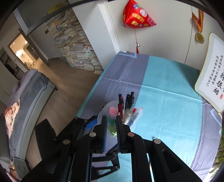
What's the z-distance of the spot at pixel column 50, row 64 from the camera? Estimated at 2.181 meters.
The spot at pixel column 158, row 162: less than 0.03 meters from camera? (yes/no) No
